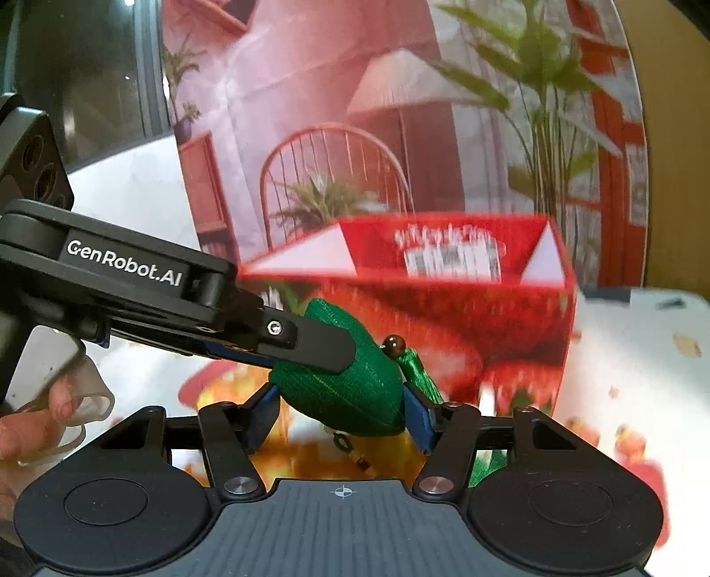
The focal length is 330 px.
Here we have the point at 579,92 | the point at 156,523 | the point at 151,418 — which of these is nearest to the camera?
the point at 156,523

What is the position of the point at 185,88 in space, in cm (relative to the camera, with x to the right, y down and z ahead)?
(-49.7, -70.4, 79.9)

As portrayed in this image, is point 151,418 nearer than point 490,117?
Yes

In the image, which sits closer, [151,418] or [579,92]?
[151,418]

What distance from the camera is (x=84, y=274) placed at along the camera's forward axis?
0.242ft

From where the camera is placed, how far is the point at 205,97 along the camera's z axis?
0.78m

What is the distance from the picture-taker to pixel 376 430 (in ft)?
0.42

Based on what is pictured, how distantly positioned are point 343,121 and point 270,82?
0.24m

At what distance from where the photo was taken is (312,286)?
27.0 centimetres

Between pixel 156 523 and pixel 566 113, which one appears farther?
pixel 566 113

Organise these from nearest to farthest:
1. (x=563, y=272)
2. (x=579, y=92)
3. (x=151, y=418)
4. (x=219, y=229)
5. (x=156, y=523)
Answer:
(x=156, y=523) < (x=151, y=418) < (x=563, y=272) < (x=579, y=92) < (x=219, y=229)

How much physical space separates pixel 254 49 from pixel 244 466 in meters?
0.94

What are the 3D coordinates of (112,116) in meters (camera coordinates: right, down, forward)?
(-1.017, -0.860, 1.021)

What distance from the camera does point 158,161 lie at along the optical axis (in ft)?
3.46

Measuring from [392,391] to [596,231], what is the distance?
616mm

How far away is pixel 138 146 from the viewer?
100.8 cm

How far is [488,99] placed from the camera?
48.9 cm

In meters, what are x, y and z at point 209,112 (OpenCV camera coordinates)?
(-0.391, -0.581, 0.801)

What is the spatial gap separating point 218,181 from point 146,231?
452mm

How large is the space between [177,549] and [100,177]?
55.46 inches

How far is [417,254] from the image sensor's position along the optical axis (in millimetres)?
450

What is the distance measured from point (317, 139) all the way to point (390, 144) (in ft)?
0.58

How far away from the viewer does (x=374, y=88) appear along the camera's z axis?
580 millimetres
